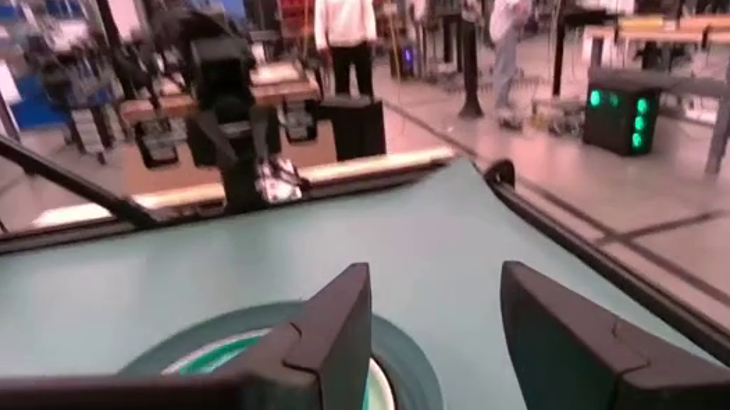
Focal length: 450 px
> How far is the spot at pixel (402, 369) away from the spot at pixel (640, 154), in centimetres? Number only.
347
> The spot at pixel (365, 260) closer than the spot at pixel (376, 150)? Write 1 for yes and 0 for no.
1
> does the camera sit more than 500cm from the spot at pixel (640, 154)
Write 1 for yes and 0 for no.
0
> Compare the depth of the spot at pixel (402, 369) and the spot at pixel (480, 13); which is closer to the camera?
spot at pixel (402, 369)
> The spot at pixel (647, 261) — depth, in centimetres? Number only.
196
